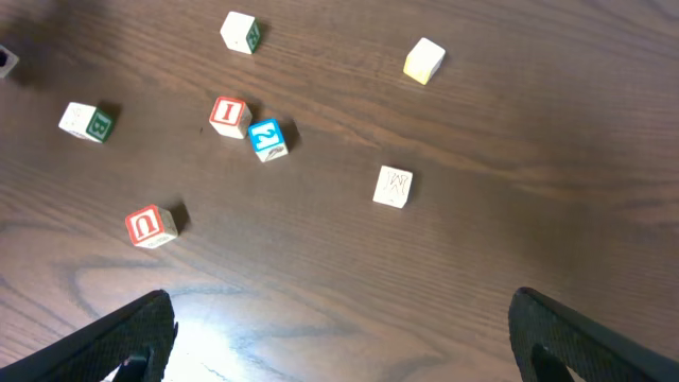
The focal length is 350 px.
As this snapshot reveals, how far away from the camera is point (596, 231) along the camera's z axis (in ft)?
1.103

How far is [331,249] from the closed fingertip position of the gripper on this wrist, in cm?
24.6

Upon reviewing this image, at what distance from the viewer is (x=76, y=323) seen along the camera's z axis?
32.9 centimetres

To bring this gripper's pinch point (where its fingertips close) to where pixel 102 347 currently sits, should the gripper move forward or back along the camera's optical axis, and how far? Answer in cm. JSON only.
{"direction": "back", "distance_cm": 2.2}

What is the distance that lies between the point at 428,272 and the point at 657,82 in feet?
1.103

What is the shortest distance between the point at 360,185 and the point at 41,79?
39.7 cm

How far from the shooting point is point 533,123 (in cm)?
36.9

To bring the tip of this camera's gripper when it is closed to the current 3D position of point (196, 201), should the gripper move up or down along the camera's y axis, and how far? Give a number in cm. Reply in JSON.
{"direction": "up", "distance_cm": 2.3}

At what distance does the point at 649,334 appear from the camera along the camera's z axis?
31.0 centimetres

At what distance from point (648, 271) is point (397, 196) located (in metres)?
0.250

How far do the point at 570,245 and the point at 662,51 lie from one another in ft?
0.856

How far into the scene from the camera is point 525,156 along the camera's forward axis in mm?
359

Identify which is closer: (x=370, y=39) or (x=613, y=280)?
(x=613, y=280)

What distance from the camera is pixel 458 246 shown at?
33.7cm

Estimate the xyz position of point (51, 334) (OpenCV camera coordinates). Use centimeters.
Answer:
(-27.3, 13.9, 32.7)

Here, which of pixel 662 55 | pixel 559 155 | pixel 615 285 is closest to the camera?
pixel 615 285

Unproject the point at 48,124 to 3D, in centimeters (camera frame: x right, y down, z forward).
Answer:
(-32.7, -7.4, 38.8)

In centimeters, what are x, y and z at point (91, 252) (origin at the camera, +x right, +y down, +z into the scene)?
(-24.8, 6.4, 34.7)

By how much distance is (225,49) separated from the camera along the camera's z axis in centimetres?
40.7

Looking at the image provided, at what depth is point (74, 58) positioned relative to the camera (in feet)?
1.345

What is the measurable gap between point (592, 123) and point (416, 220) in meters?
0.222

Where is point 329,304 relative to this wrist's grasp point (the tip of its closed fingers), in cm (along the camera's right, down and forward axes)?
(-0.6, 7.4, 23.1)

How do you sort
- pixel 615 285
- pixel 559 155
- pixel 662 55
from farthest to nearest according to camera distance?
pixel 662 55 > pixel 559 155 > pixel 615 285

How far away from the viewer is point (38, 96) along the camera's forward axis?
398 mm

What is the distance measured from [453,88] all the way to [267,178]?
0.228 meters

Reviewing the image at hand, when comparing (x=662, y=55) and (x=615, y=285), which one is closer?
(x=615, y=285)
